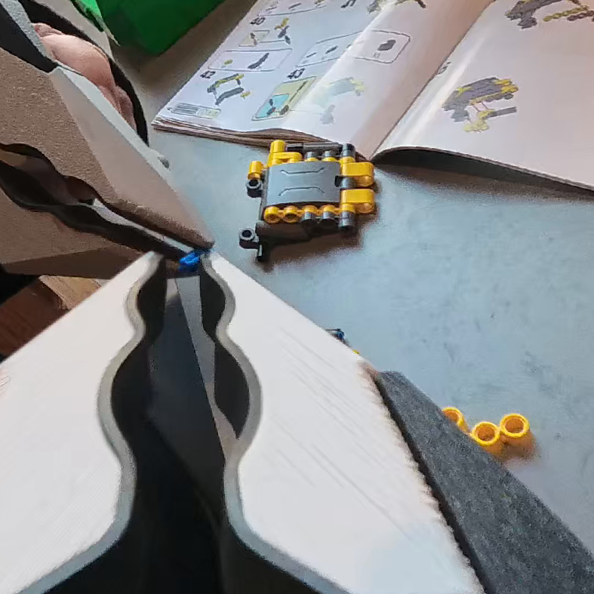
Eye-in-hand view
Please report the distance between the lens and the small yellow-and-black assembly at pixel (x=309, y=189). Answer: I'd say 27.9 centimeters.
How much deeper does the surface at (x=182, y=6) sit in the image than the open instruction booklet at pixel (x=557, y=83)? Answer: Something like 20.1 centimeters.
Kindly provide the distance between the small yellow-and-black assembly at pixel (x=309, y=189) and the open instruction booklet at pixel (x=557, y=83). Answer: Approximately 10.2 centimeters.
